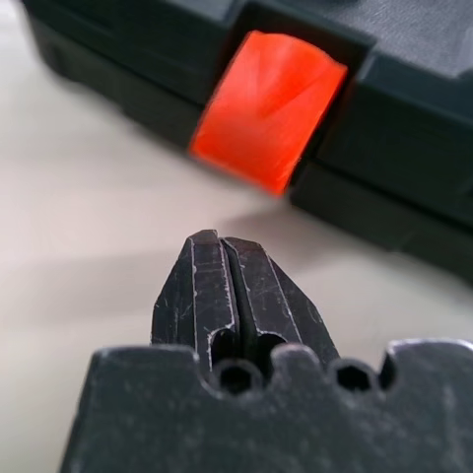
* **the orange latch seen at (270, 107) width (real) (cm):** 2.6
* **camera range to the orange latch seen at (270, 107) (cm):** 9.5
